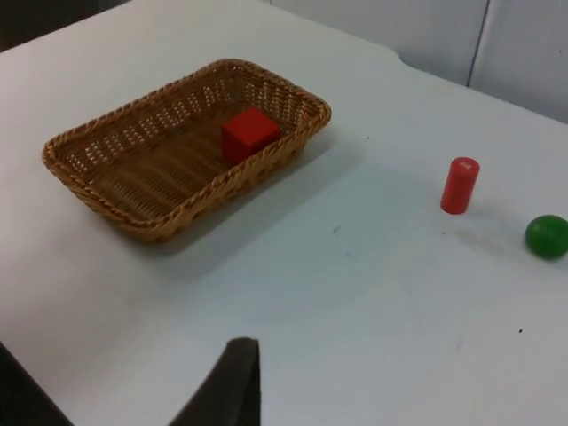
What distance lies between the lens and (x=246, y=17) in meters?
0.97

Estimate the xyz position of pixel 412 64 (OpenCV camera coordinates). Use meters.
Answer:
(0.206, -0.262, 0.868)

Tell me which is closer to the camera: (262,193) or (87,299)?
(87,299)

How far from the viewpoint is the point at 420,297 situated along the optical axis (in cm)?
51.9

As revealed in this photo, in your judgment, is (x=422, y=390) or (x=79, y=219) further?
(x=79, y=219)

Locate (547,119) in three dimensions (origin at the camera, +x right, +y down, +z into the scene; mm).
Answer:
(354, -146, 733)

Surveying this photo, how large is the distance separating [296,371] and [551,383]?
0.21 metres

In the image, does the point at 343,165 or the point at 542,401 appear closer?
the point at 542,401

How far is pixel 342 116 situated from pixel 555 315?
0.38 meters

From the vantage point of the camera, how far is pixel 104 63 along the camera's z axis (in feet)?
2.78

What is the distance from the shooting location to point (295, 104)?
0.68m

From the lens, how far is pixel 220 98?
0.73 metres

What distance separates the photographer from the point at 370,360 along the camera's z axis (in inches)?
18.53

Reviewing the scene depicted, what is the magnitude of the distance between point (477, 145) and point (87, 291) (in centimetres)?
49.6

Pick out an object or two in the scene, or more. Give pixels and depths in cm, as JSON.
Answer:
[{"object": "basket", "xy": [177, 146], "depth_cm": 67.4}]

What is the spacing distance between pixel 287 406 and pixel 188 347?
0.341ft

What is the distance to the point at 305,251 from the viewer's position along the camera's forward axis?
563mm

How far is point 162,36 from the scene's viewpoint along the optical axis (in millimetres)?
913
